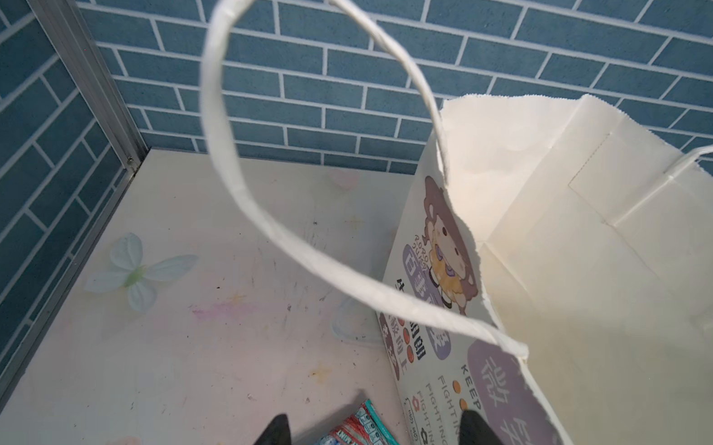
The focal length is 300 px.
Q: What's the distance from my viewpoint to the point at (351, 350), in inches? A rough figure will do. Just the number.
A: 14
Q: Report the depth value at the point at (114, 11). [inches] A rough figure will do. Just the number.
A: 16
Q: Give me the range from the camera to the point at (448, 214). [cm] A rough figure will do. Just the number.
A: 16
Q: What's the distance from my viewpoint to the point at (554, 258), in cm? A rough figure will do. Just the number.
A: 25
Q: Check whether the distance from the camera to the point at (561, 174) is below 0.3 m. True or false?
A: true
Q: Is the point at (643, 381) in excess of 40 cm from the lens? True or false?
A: false
